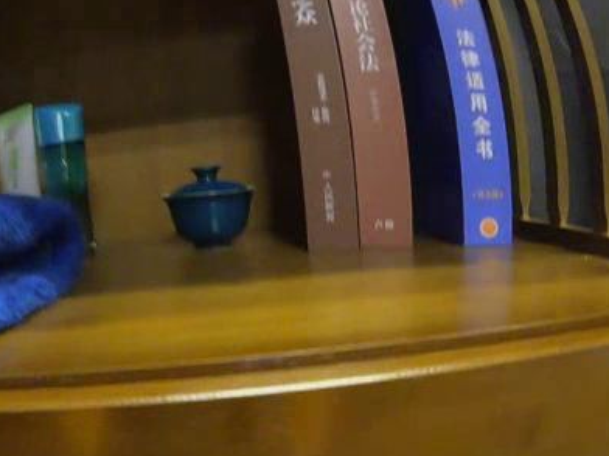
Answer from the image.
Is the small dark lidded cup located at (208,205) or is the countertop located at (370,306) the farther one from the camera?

the small dark lidded cup

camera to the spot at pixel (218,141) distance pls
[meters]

Depth: 0.478 m.

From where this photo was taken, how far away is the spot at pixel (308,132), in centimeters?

The depth is 33.7 cm.

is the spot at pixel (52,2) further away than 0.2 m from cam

Yes

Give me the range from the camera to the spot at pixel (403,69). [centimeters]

About 39.8 cm.

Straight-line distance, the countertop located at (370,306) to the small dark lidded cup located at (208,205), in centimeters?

19.7 cm or so.

